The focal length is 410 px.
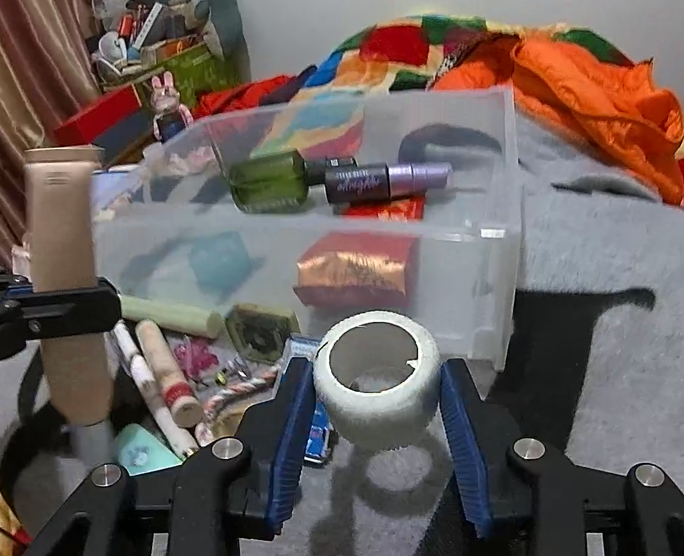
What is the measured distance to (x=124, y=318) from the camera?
0.249 meters

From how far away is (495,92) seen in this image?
23.4 cm

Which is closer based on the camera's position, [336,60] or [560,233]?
[560,233]

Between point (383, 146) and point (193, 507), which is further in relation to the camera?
point (383, 146)

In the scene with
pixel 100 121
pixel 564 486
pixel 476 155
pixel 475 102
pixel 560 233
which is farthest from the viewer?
pixel 100 121

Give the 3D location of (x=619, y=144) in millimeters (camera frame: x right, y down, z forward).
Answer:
(301, -146, 357)

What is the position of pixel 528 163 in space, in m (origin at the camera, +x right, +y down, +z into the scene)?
(0.202, -0.125, 0.404)

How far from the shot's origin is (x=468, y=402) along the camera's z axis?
0.310 feet

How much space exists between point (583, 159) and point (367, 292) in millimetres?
363

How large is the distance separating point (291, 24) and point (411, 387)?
1.970 meters

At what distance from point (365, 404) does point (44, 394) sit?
0.233 meters

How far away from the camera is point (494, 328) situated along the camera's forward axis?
160mm

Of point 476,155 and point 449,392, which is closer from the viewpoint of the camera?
point 449,392

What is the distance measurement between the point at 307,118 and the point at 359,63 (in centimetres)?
58.6

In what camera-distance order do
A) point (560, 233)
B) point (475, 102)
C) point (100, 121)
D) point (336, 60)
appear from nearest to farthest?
point (560, 233) < point (475, 102) < point (336, 60) < point (100, 121)

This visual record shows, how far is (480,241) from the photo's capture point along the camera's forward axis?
13.1 centimetres

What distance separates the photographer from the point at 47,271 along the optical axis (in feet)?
0.445

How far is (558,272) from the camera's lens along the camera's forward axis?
7.94 inches

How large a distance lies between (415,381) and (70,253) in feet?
0.456

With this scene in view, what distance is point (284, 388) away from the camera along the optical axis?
0.105 m

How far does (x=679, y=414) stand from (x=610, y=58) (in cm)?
84.3

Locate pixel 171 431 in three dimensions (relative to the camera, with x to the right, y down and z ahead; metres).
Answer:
(-0.079, 0.070, 0.168)

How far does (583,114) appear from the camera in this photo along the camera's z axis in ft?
1.216
